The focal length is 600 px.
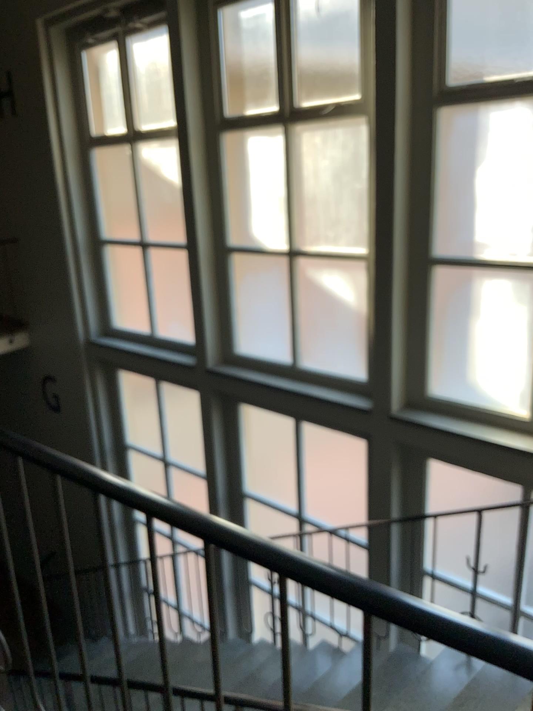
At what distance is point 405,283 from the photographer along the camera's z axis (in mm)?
3523

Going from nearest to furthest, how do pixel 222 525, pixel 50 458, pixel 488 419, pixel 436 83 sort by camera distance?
pixel 222 525, pixel 50 458, pixel 436 83, pixel 488 419

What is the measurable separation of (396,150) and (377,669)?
2.97 metres

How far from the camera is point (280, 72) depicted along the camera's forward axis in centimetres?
383

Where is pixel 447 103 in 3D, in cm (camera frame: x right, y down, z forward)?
(93, -130, 315)

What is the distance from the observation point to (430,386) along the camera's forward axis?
3.76m

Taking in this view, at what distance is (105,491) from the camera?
1.11 metres

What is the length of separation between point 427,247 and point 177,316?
7.30ft

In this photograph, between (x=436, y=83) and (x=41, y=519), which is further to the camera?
(x=436, y=83)

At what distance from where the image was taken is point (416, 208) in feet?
11.2

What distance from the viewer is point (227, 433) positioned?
16.2 feet

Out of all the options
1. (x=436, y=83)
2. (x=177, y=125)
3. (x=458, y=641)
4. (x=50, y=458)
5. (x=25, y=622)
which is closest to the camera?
(x=458, y=641)

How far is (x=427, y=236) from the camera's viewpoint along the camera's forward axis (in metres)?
3.46

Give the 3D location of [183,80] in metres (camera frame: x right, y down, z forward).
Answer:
(-0.59, -1.92, 4.25)

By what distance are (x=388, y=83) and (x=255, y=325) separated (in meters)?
2.02

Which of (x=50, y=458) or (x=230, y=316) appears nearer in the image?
(x=50, y=458)

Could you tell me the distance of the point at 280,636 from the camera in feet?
3.03

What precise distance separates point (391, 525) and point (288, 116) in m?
2.66

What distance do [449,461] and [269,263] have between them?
6.40 ft

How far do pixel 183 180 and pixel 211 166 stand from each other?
0.23m

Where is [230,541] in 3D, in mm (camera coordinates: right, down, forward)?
(-56, 281, 903)

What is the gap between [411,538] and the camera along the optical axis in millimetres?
3863

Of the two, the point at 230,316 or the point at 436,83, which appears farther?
the point at 230,316
